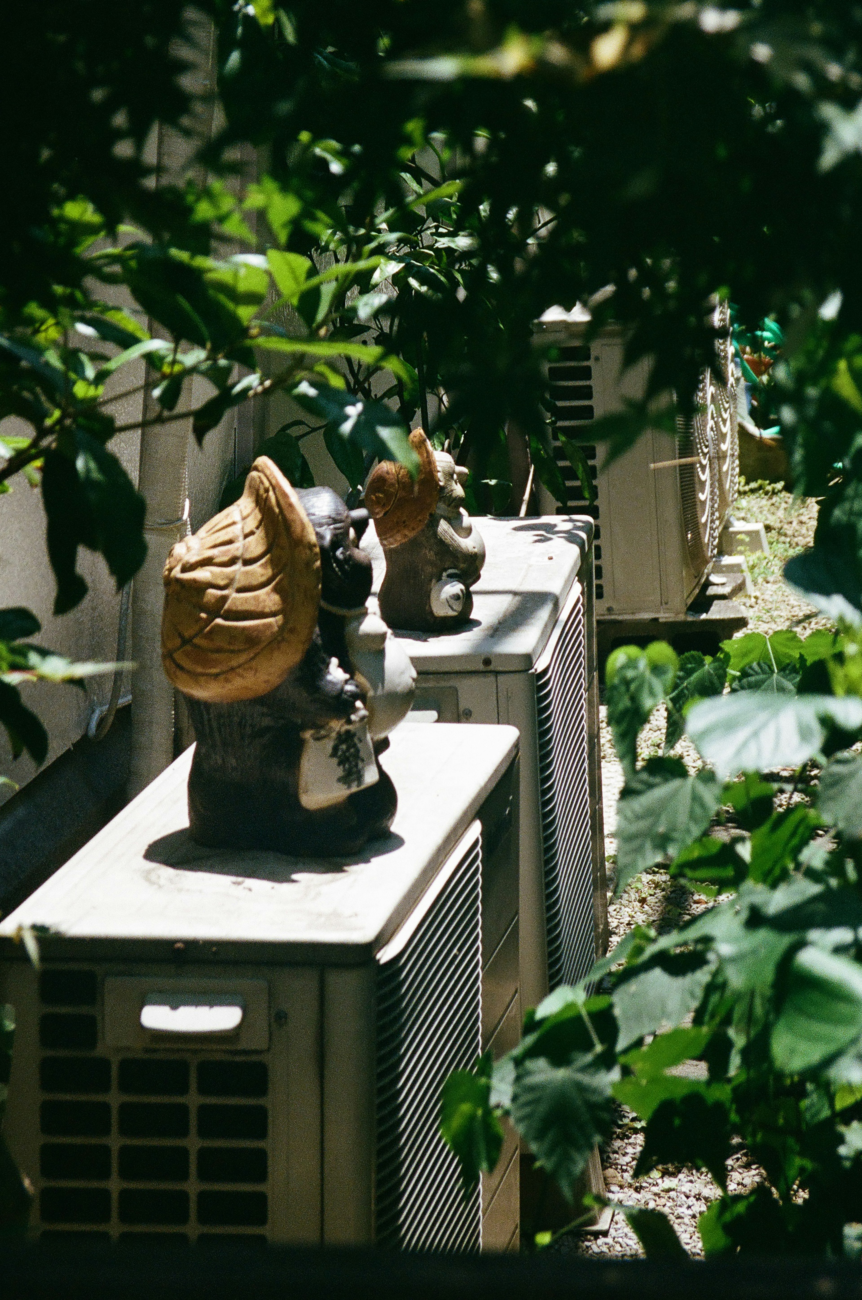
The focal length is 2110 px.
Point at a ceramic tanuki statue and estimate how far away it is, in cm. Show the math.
Location: (282, 675)
Endpoints: (263, 456), (302, 854)
Span in pixels = √((302 − 263)² + (854 − 456)²) = 400 px
Real span ≈ 37.2 cm
Distance = focal length × real span ÷ span in pixels = 2110 × 37.2 ÷ 400 = 196.2 cm
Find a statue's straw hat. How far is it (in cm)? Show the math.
Location: (242, 594)
Endpoints: (208, 701), (281, 472)
Span in pixels = √((281 − 208)² + (701 − 472)²) = 240 px
Real span ≈ 21.6 cm
Distance = focal length × real span ÷ span in pixels = 2110 × 21.6 ÷ 240 = 189.9 cm
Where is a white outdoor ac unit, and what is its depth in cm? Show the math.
Location: (549, 719)
Endpoints: (506, 520), (568, 980)
Span in pixels = √((568 − 506)² + (980 − 520)²) = 464 px
Real span ≈ 56.3 cm
Distance = focal length × real span ÷ span in pixels = 2110 × 56.3 ÷ 464 = 256.0 cm
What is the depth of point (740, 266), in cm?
145.9
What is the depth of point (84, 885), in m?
1.932
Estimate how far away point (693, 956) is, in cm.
163.4
